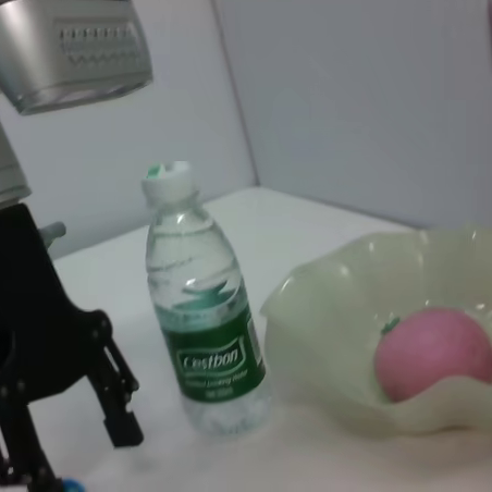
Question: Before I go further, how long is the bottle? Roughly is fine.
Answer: 175 mm

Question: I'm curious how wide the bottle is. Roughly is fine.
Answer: 57 mm

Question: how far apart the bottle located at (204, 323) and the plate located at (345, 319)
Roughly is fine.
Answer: 141 mm

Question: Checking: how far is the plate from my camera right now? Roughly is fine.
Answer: 480 mm

